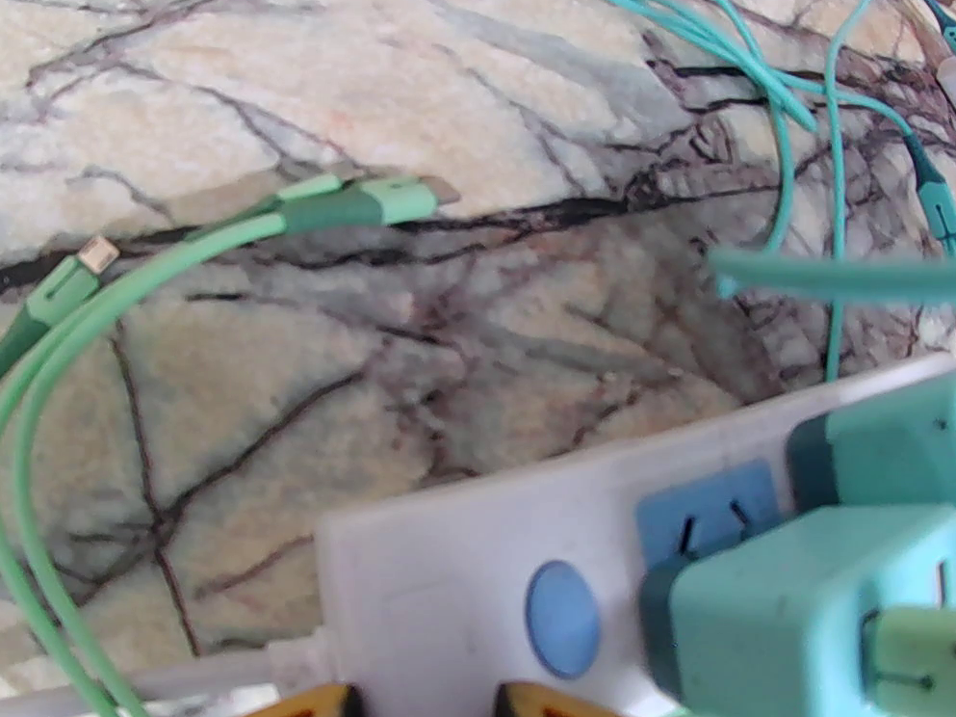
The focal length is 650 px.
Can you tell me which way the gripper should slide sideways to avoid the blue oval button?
left

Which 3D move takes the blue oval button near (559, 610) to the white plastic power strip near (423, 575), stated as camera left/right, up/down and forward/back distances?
left by 0.9 inches / up by 0.3 inches / back by 0.1 inches

